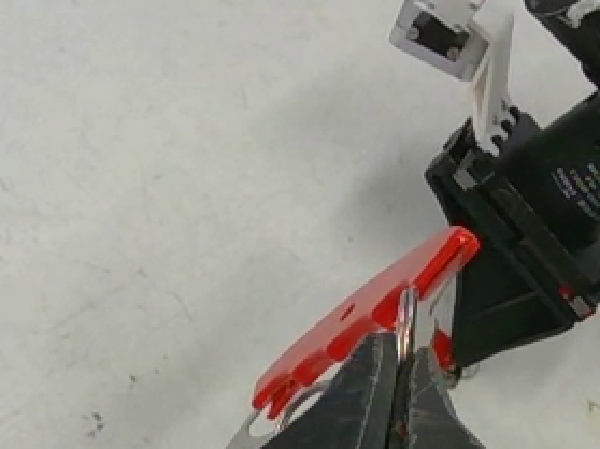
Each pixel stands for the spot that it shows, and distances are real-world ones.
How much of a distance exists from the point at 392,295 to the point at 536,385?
0.913ft

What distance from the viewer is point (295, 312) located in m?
0.444

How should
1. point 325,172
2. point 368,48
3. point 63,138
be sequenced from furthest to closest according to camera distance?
point 368,48 → point 325,172 → point 63,138

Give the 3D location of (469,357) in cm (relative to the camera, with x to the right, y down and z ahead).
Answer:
(8.4, 6.6, 41.2)

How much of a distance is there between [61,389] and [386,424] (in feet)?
1.040

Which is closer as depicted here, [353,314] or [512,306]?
[353,314]

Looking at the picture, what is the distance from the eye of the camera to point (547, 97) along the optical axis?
593mm

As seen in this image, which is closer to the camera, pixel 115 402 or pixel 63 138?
pixel 115 402

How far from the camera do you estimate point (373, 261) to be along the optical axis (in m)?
0.474

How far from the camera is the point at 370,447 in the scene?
0.094 metres

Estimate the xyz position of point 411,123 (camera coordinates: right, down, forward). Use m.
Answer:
(0.072, -0.065, 0.542)

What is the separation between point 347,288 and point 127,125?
150 mm

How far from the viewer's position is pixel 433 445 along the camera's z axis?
0.093m

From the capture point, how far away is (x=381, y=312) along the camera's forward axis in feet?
0.698

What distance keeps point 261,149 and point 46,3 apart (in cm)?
15.0

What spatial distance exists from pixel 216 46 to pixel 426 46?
20.9cm

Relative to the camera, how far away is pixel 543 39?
24.70 inches

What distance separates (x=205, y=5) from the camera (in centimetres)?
55.2

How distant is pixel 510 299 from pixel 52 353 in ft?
0.692

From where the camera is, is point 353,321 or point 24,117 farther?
point 24,117

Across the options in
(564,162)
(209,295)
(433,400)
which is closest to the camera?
(433,400)

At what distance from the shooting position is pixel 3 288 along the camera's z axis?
0.414 m

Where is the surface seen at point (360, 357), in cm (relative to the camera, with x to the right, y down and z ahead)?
(1.0, 2.1, 13.2)
